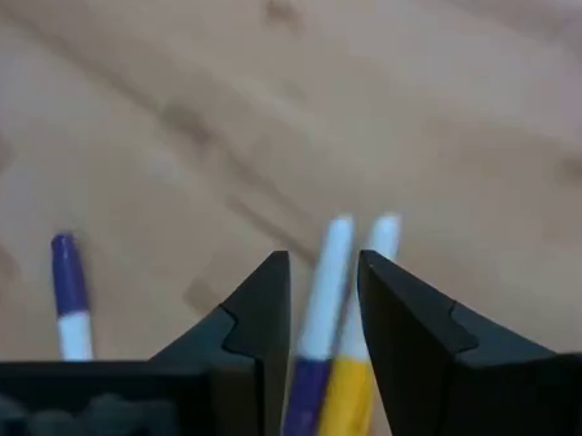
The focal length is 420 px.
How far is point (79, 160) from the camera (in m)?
0.209
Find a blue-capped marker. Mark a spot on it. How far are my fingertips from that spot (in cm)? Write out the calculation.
Where the fingertips would meet: at (332, 276), depth ~ 10.9 cm
Blue-capped marker: at (67, 268), depth ~ 18.8 cm
Ahead = object depth - fingertip depth = 18.8 - 10.9 = 7.9 cm
Right of the fingertips ~ -11.1 cm
Down from the fingertips ~ 1.0 cm
Straight-line distance = sqrt(ahead**2 + right**2 + down**2) = sqrt(7.9**2 + (-11.1)**2 + 1.0**2) = 13.7 cm
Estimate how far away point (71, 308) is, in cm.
18.3
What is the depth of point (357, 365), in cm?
14.5
